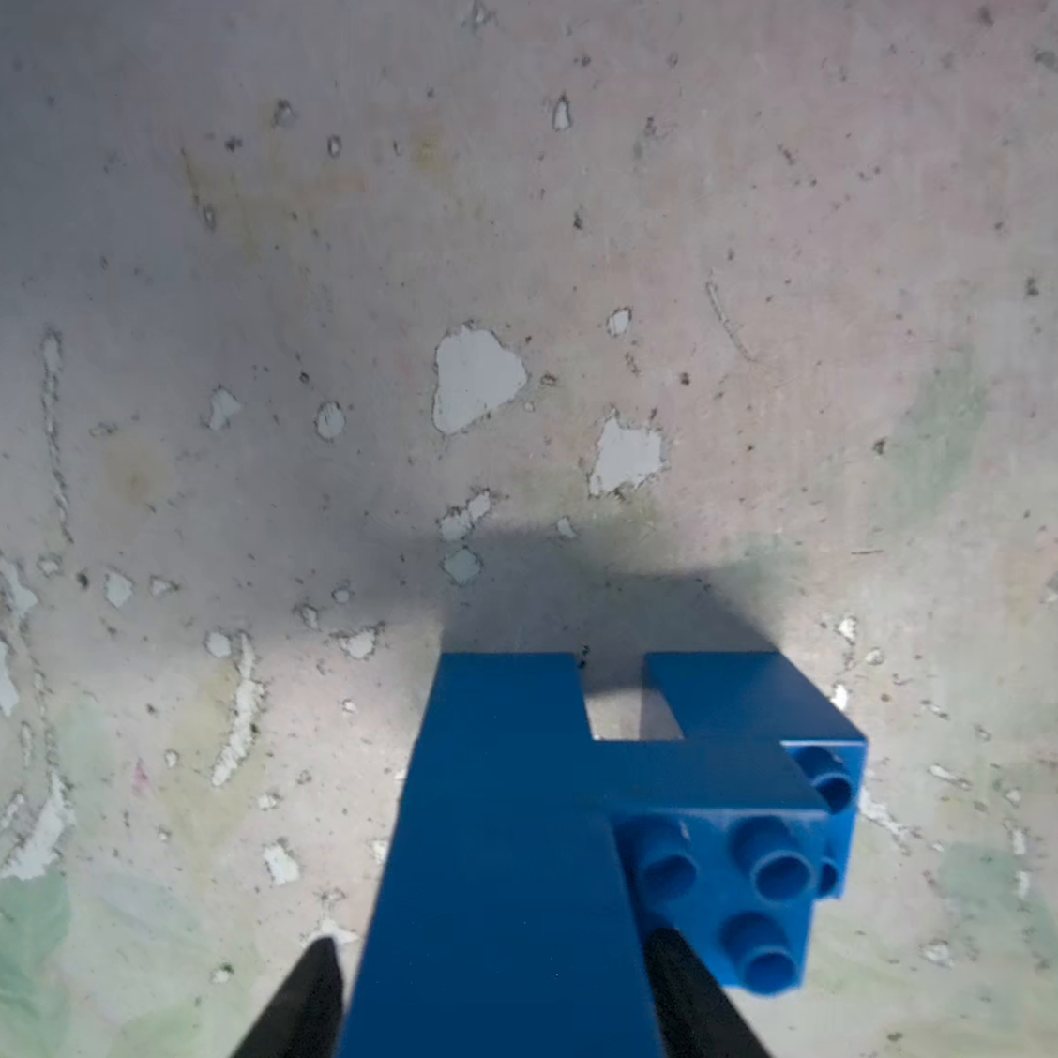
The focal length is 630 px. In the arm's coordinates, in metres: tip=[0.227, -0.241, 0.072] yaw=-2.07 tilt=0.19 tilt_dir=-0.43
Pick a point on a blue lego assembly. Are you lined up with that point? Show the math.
Blue lego assembly: pixel (566, 839)
Spot straight below the gripper: (497, 732)
Error right in the image ≈ 0.010 m
Error up in the image ≈ 0.020 m (measured in the arm's xy plane; from this camera angle, the point appears below the landing spot)
Image right, in the arm's axes = (cos(yaw), sin(yaw)) = (cos(-2.07), sin(-2.07)) = (-0.479, -0.878)
Image up, in the arm's axes = (-sin(yaw), cos(yaw)) = (0.878, -0.479)
Move = error right * image right + error up * image up = 0.010 * (-0.479, -0.878) + 0.020 * (0.878, -0.479) = (0.013, -0.018) m
Target = tip + move = (0.227, -0.241) + (0.013, -0.018) = (0.240, -0.259) m
Length of the move = sqrt(0.013^2 + (-0.018)^2) = 0.022 m
Lined up (within 0.02 m)? 0.022 >= 0.02, so no
